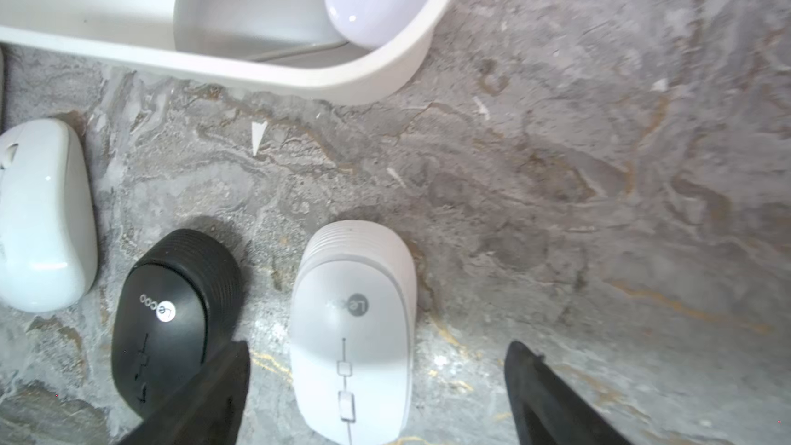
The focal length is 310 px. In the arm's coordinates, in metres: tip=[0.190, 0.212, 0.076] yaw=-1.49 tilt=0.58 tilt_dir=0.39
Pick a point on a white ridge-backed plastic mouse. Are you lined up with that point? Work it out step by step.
White ridge-backed plastic mouse: pixel (354, 292)
Spot straight below the gripper: (396, 314)
Gap right in the picture: about -0.018 m
Gap up in the picture: about 0.009 m
Picture right, in the arm's axes = (cos(yaw), sin(yaw)) = (cos(-1.49), sin(-1.49)) = (0.081, -0.997)
Picture up, in the arm's axes = (-sin(yaw), cos(yaw)) = (0.997, 0.081)
Move = gap right * picture right + gap up * picture up = -0.018 * (0.081, -0.997) + 0.009 * (0.997, 0.081) = (0.008, 0.019) m
Target = tip + move = (0.190, 0.212) + (0.008, 0.019) = (0.198, 0.231) m
Length of the move = sqrt(0.008^2 + 0.019^2) = 0.021 m
Lined up (within 0.02 m)? 0.021 >= 0.02, so no
